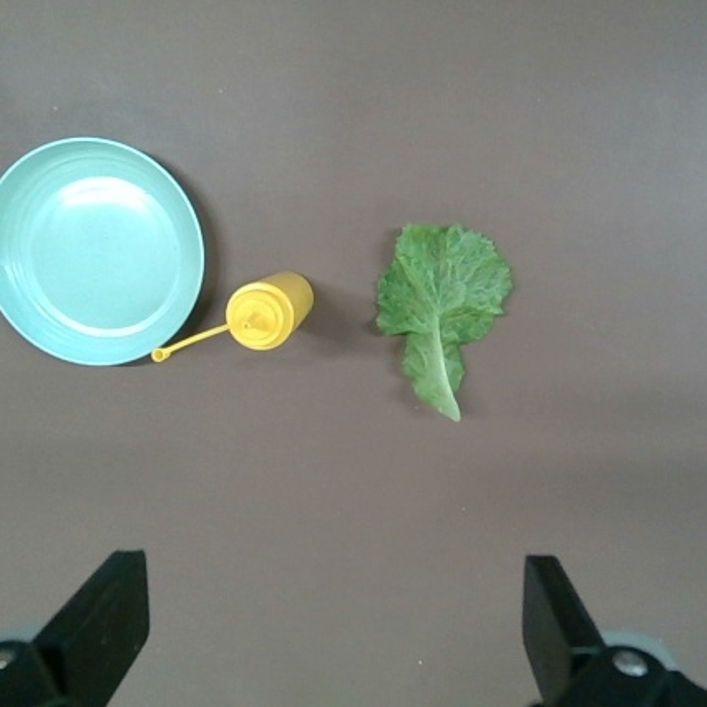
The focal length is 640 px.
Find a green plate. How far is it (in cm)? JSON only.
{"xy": [92, 251], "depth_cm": 57.8}
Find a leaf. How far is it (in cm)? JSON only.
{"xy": [442, 297], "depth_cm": 56.3}
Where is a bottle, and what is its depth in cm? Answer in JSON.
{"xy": [264, 312], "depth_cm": 43.6}
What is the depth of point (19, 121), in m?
0.568
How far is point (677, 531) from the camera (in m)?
0.614
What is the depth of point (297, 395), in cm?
60.2
